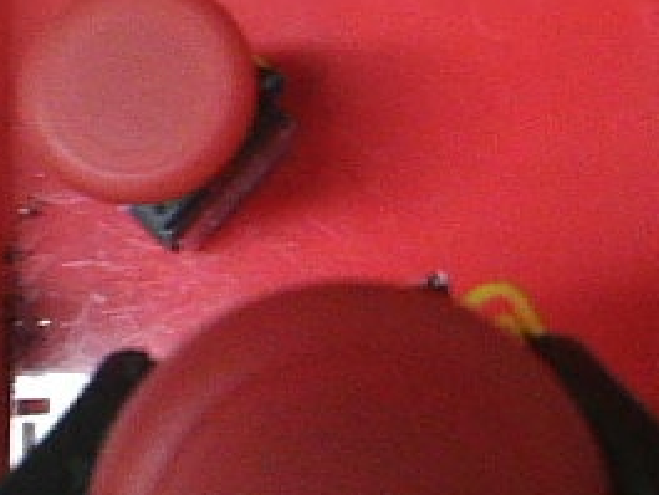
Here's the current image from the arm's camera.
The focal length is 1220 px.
Looking at the point at [110, 488] and the point at [386, 262], the one further back is the point at [386, 262].
distance from the point at [110, 488] to the point at [202, 444] is roughly 7 mm
Taking depth into account, the point at [351, 292] and the point at [220, 222] are 165 mm apart.
